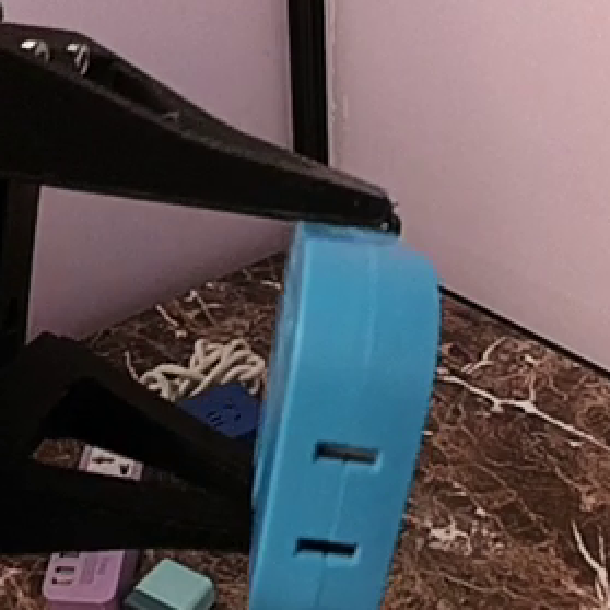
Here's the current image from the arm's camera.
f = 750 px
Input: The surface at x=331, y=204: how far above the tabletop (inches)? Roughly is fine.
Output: 14 inches
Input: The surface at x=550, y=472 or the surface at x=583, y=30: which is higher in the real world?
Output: the surface at x=583, y=30
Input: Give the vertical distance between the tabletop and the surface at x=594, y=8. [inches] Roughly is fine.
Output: 12 inches
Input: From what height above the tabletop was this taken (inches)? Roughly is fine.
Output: 16 inches
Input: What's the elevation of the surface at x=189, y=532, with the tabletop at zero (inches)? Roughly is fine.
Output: 12 inches
